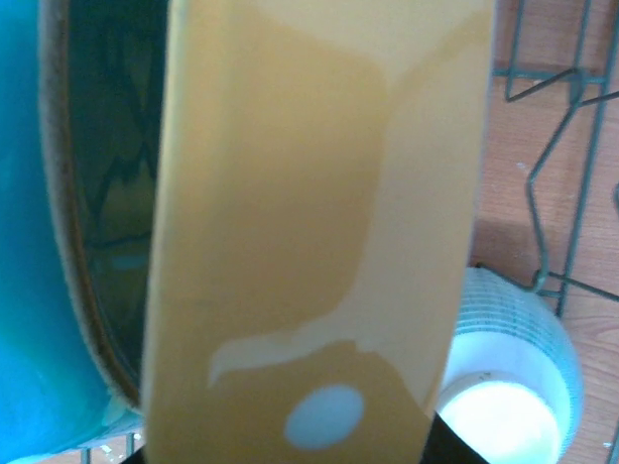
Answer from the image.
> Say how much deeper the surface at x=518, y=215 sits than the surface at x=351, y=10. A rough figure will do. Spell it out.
Sixteen centimetres.
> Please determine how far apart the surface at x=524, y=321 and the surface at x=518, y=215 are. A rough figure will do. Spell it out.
Six centimetres.
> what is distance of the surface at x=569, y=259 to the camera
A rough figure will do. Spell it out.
Twenty-one centimetres.
